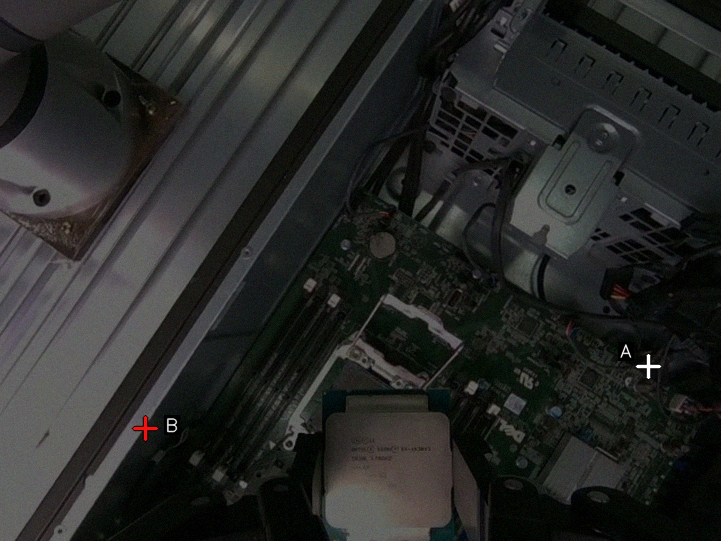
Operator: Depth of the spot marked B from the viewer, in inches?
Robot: 7.4 inches.
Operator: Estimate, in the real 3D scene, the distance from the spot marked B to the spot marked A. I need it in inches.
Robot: 12.9 inches.
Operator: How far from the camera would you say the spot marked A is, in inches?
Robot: 12.5 inches.
